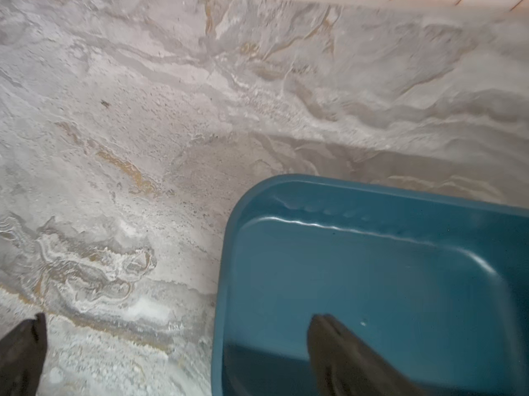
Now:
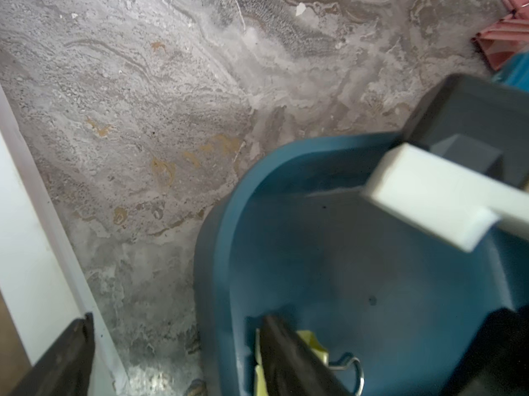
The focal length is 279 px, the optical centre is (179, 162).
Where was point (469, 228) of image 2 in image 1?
moved
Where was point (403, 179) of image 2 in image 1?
moved
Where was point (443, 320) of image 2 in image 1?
out of view
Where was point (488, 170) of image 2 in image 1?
moved
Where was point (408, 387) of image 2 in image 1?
out of view
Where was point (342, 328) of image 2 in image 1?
out of view
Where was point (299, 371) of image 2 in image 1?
on the gripper
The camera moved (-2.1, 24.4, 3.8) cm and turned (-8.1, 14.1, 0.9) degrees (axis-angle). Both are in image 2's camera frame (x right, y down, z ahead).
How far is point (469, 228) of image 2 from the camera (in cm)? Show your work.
Match in image 1: it moved, so can't triangulate
Depth by eye ≈ 7.7 cm
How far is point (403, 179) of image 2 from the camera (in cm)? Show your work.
Match in image 1: it moved, so can't triangulate
Depth by eye ≈ 8.4 cm
